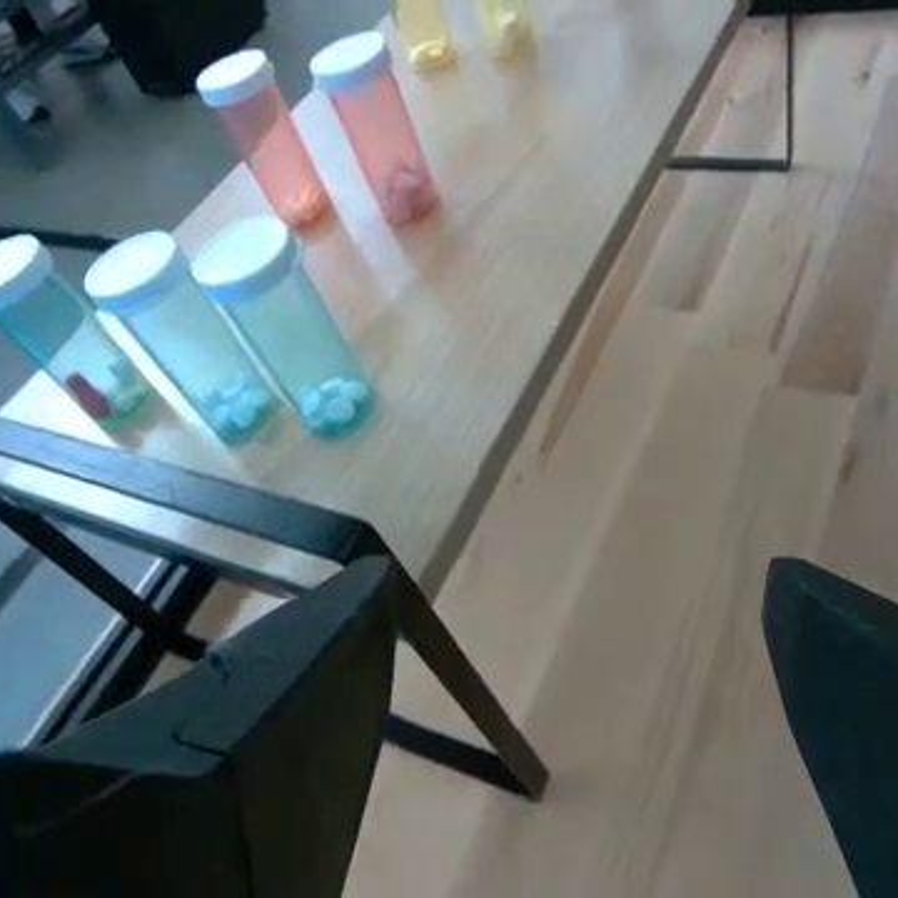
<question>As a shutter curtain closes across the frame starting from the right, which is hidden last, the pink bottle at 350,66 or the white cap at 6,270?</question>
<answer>the white cap</answer>
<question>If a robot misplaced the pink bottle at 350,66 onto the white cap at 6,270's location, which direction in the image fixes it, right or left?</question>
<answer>right</answer>
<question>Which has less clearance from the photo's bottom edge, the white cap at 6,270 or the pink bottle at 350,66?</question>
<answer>the white cap</answer>
